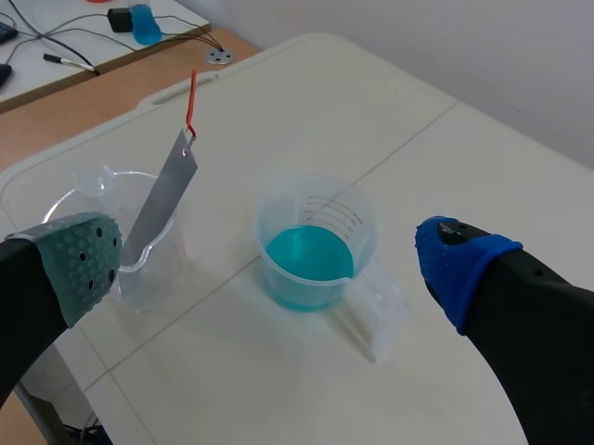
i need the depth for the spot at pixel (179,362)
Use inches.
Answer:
~11.2 in
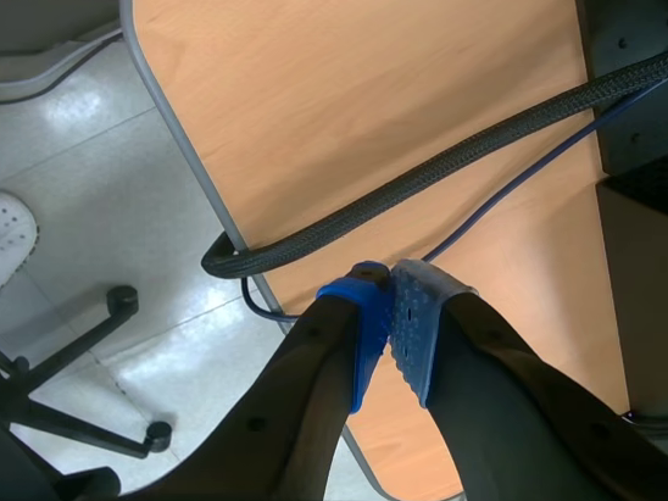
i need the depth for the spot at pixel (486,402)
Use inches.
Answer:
~3.3 in
